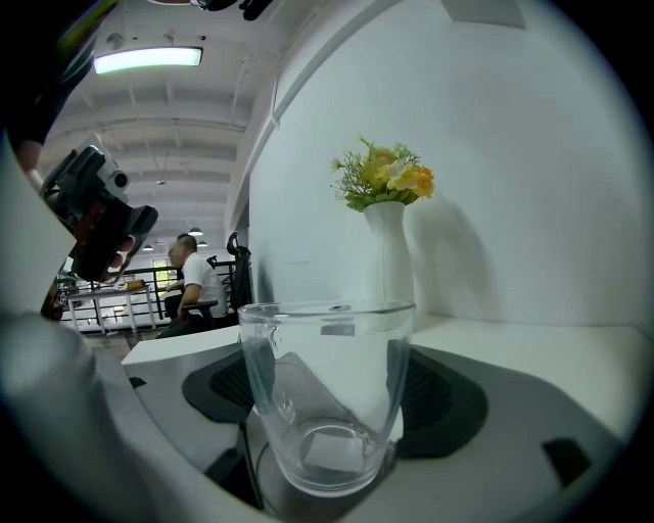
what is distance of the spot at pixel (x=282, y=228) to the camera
Roughly 95.8 cm.
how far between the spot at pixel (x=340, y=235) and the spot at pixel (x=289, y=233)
Roughly 43.0 cm.
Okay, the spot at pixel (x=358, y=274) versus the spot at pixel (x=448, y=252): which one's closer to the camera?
The spot at pixel (x=448, y=252).
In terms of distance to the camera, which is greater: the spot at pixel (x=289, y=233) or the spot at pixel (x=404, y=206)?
The spot at pixel (x=289, y=233).
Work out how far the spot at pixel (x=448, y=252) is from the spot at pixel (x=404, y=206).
Roughly 14.8 cm.
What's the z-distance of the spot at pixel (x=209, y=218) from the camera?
Roughly 459.8 cm.
